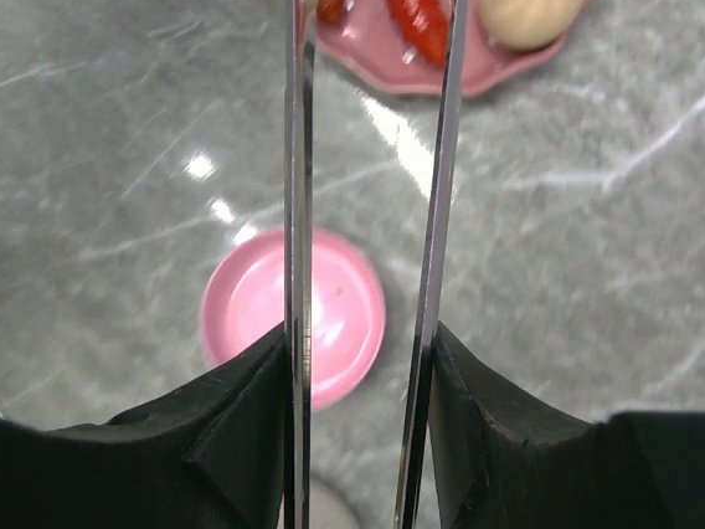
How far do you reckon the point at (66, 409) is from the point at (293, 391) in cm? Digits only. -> 30.9
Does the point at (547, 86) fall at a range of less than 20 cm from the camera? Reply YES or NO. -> NO.
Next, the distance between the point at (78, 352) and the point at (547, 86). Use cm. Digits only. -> 36.7
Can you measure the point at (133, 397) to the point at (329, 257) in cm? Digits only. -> 17.5
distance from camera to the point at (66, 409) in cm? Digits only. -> 36.1
